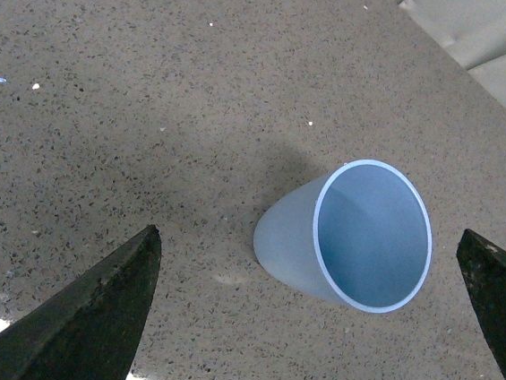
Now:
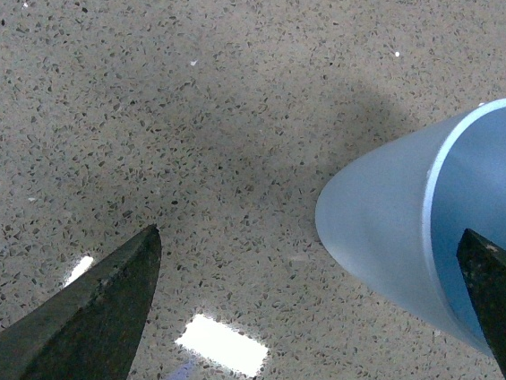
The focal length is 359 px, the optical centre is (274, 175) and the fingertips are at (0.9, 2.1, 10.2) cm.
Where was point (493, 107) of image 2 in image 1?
[351, 165]
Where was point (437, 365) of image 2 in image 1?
[348, 354]
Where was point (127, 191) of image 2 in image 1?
[111, 224]
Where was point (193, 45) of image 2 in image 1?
[162, 116]
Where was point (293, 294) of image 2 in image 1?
[237, 302]
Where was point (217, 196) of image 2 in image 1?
[179, 228]
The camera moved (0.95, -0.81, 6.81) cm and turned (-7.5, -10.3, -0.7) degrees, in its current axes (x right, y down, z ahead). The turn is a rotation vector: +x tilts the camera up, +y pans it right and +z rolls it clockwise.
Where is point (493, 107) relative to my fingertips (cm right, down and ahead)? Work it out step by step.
In image 1: (351, 165)
Lens distortion: small
With the camera's turn undone = (351, 165) rotated by (7.5, 10.3, 0.7) degrees = (424, 117)
Parallax in x = 424 - 493 = -69 px
Pixels from centre = 424 - 274 = 150 px
Depth = (focal length * move right - pixels from centre * move ahead) / parallax = (359 * 0.95 - 150 * 6.81) / (-69) = (341.05 - 1021.5) / (-69) = -680.45 / (-69) = 9.9 cm
Right of the camera = (x - centre x) * depth / focal length = (493 - 274) * 9.9 / 359 = 6.0 cm
Down from the camera = (y - centre y) * depth / focal length = (107 - 175) * 9.9 / 359 = -1.9 cm
Offset = (right, down, depth) - fingertips = (6.0, -1.9, 9.9) - (0.9, 2.1, 10.2) = (5.1, -4.0, -0.3) cm
Between the fingers? no
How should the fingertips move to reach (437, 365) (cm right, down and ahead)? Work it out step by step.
In image 1: (348, 354)
Lens distortion: small
With the camera's turn undone = (348, 354) rotated by (7.5, 10.3, 0.7) degrees = (410, 307)
Parallax in y = 307 - 365 = -58 px
Pixels from centre = 307 - 175 = 132 px
Depth = (focal length * move down - pixels from centre * move ahead) / parallax = (359 * (-0.81) - 132 * 6.81) / (-58) = (-290.79 - 898.92) / (-58) = -1189.71 / (-58) = 20.5 cm
Right of the camera ≈ 9.4 cm
Down from the camera ≈ 11.0 cm
Offset = (right, down, depth) - fingertips = (9.4, 11.0, 20.5) - (0.9, 2.1, 10.2) = (8.5, 8.9, 10.3) cm
Between the fingers? no
